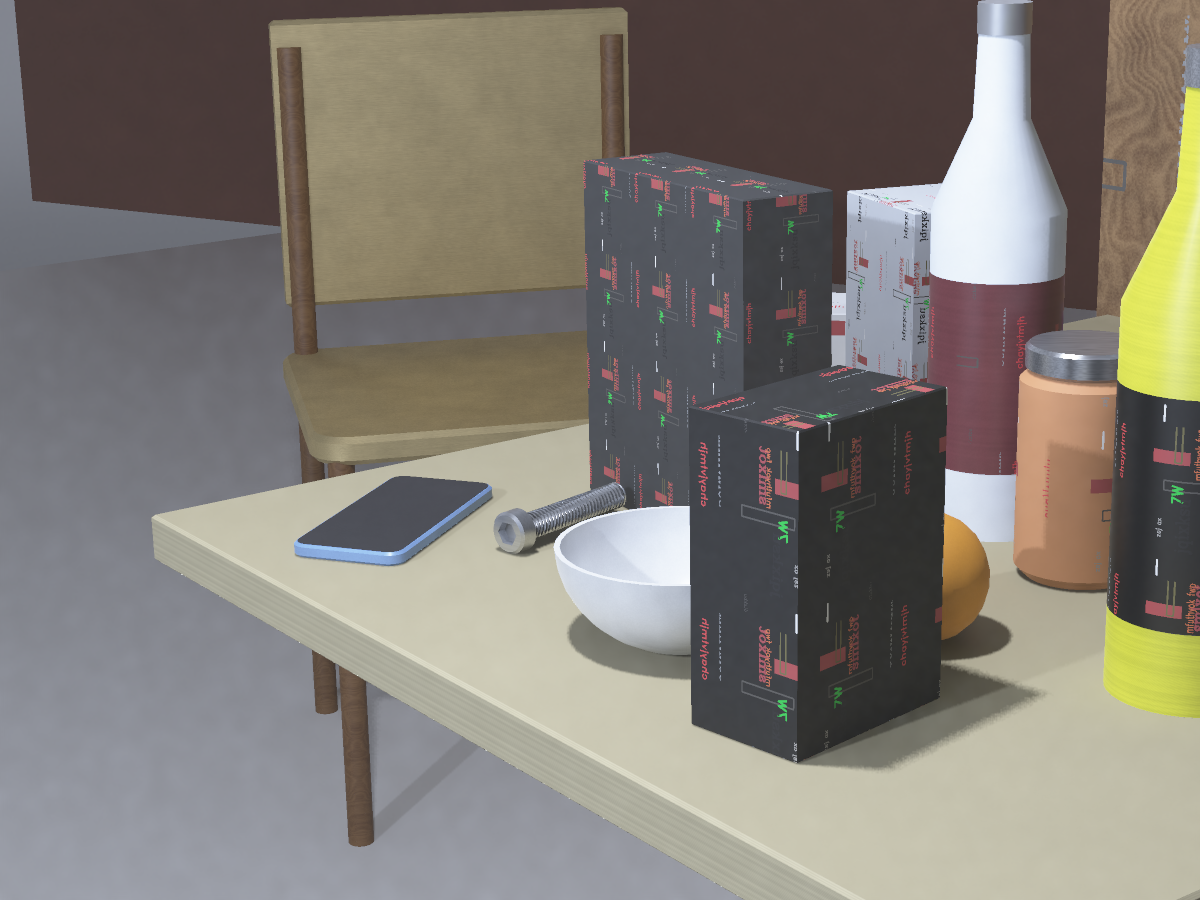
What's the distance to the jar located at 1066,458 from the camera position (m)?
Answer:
1.15 m
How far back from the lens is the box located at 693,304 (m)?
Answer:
1.23 m
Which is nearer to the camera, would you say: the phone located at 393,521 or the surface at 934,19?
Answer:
the phone located at 393,521
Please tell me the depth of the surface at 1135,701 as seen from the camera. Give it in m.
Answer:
1.02 m
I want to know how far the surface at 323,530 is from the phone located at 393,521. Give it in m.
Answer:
0.04 m
